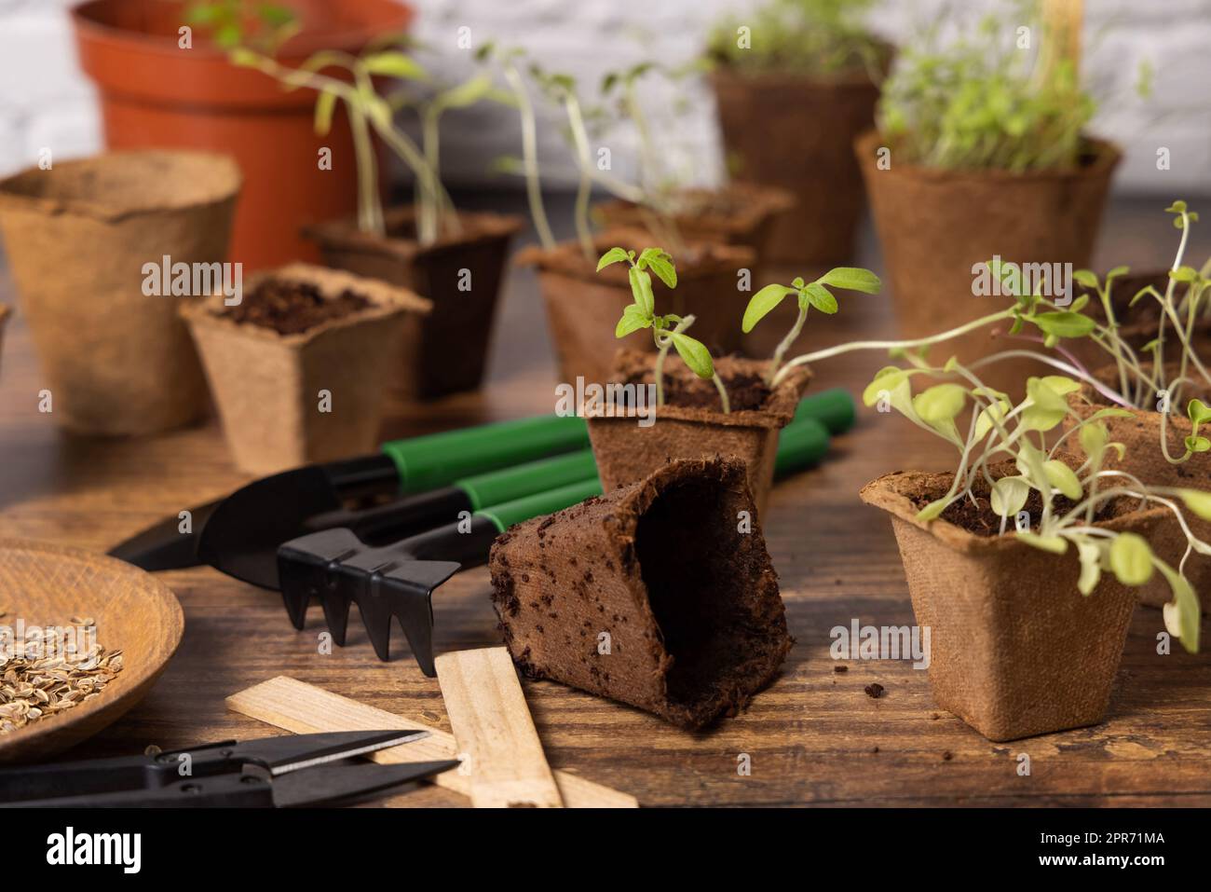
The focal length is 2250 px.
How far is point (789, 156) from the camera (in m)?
0.903
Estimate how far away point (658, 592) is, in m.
0.589
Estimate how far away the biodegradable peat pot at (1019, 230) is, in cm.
75.9
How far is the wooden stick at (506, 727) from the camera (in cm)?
57.1
